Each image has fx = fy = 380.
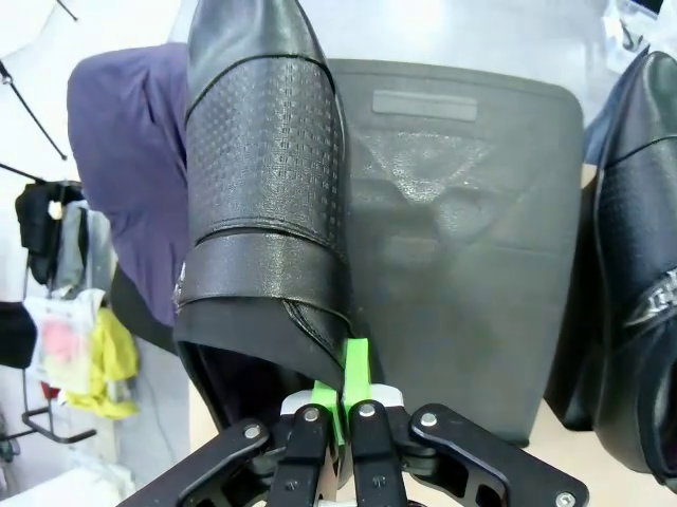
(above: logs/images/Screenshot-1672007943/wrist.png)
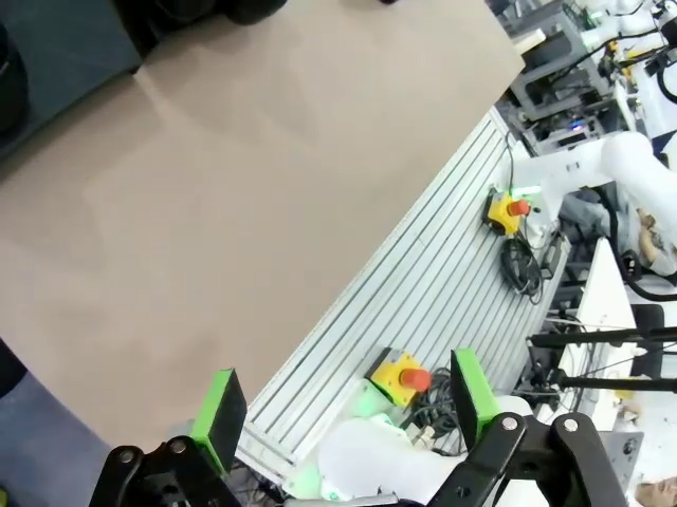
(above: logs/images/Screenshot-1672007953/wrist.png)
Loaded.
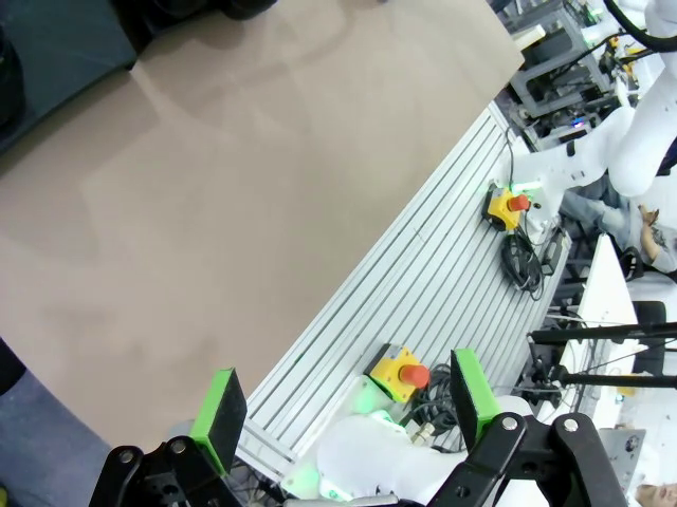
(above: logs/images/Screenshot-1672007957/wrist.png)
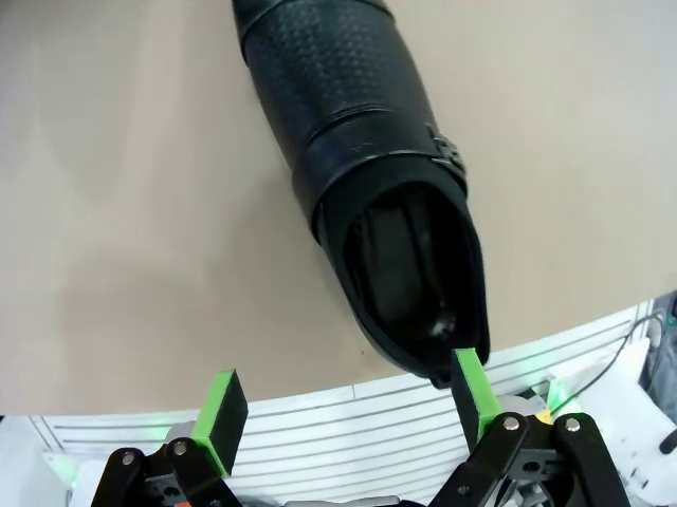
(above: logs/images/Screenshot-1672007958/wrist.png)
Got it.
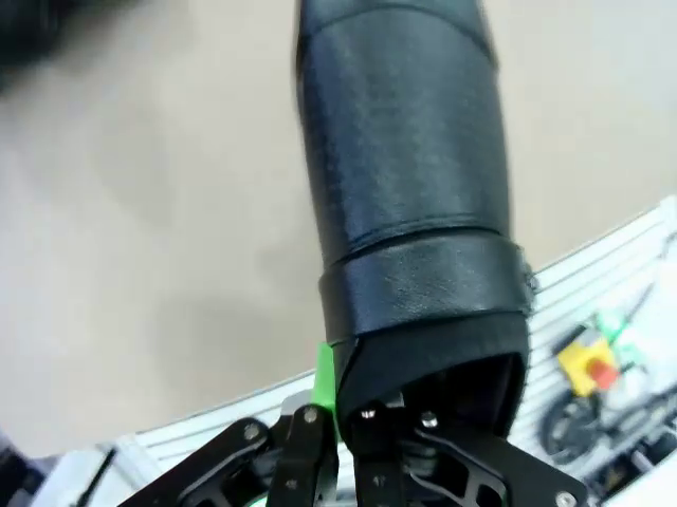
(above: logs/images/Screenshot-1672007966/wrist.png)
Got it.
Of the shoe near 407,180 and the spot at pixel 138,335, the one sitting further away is the spot at pixel 138,335.
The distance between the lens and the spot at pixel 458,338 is 10 cm.
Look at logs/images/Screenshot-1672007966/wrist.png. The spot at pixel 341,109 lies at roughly 11 cm from the camera.
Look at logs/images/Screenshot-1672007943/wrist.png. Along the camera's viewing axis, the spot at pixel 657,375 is 14 cm out.
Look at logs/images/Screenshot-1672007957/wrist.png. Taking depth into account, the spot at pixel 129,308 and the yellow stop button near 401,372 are 44 cm apart.
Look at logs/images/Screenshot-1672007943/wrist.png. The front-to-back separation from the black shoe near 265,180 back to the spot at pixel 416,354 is 11 cm.
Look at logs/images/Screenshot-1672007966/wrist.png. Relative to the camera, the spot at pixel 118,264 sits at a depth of 31 cm.
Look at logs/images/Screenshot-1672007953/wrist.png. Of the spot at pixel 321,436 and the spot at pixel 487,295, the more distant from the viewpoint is the spot at pixel 487,295.
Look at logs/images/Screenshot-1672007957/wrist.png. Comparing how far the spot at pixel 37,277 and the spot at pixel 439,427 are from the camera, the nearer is the spot at pixel 37,277.
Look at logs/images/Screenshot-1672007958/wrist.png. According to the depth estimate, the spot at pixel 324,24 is 16 cm from the camera.
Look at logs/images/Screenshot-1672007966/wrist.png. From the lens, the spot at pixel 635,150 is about 31 cm away.
